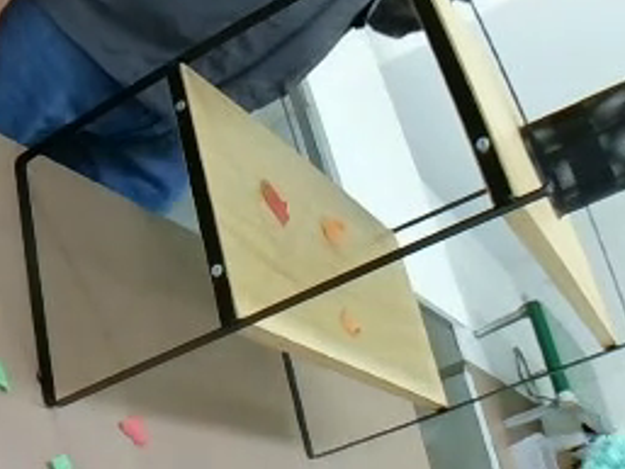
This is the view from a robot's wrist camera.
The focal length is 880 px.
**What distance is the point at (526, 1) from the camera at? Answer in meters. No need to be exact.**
2.48 meters.

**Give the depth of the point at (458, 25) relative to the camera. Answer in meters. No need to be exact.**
0.56 meters.

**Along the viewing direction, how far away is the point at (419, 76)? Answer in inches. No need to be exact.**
100 inches.

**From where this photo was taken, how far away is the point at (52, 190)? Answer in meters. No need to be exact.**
0.70 meters.

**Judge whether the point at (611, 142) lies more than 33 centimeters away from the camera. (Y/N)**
Y.

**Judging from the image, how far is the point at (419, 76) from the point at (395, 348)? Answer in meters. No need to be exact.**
1.87 meters.

